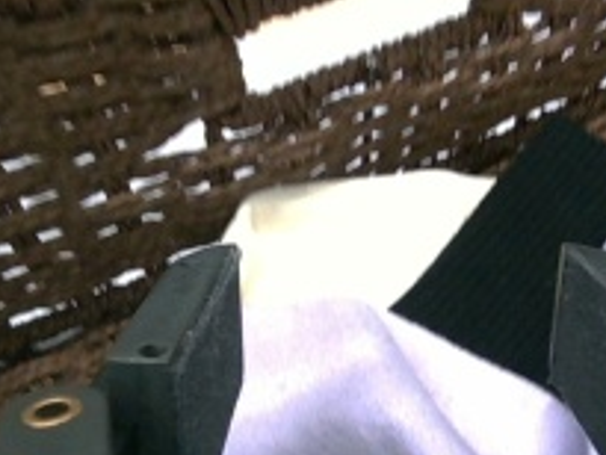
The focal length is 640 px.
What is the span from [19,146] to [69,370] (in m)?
0.074

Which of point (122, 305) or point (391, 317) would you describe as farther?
point (122, 305)

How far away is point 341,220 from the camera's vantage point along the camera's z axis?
201 millimetres

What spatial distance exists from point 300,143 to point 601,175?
9.1 cm

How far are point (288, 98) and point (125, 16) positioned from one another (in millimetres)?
51

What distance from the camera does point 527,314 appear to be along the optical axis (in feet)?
0.559

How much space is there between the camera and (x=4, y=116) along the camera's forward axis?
15.2 centimetres

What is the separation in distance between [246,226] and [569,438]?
0.105 m

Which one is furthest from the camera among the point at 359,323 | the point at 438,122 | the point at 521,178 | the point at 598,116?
the point at 598,116

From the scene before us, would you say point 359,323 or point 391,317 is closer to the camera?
point 359,323

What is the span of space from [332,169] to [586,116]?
0.377 ft

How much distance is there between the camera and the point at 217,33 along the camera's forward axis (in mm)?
162

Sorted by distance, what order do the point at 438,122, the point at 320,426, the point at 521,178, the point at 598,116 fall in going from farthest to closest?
the point at 598,116
the point at 438,122
the point at 521,178
the point at 320,426

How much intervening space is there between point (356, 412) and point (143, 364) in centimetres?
6.4

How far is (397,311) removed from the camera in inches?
6.89

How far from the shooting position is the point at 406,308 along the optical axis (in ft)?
0.576

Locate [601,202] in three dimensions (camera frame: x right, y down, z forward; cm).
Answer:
(8.8, -0.7, 18.5)

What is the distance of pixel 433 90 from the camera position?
0.668 feet

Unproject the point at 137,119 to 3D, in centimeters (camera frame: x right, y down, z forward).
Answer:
(-4.2, -2.7, 16.8)

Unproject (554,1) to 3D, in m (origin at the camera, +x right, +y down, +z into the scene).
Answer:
(0.080, -0.072, 0.204)

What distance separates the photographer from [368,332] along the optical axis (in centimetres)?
14.6

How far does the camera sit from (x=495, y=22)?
0.654 ft

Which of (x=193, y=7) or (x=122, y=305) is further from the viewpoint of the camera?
(x=122, y=305)
